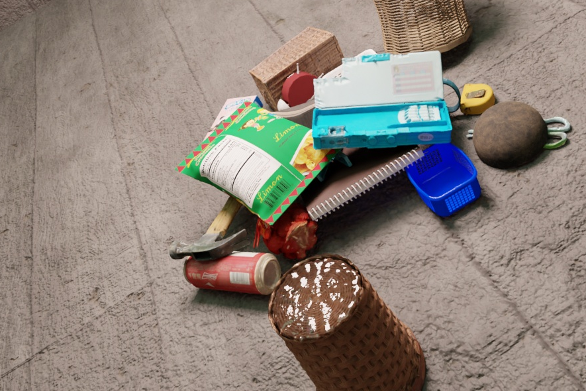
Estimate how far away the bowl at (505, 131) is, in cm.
99.7
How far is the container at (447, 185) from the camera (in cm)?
98.4
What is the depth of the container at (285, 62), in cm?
133.9
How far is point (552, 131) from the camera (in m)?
1.008
